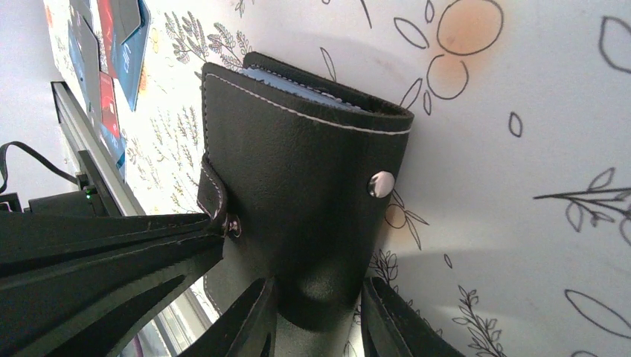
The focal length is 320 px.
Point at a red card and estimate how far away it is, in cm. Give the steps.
Pixel: (108, 100)
Endpoints: (103, 73), (111, 133)
Size in the image = √((111 - 103)² + (133 - 73)²) = 61 px
Physical size ≈ 5.4 cm
Depth = focal length · physical size / size in the image = 320 · 5.4 / 61 = 28.3 cm
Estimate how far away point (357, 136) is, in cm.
6.7
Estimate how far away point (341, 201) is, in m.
0.075
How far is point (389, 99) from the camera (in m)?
0.079
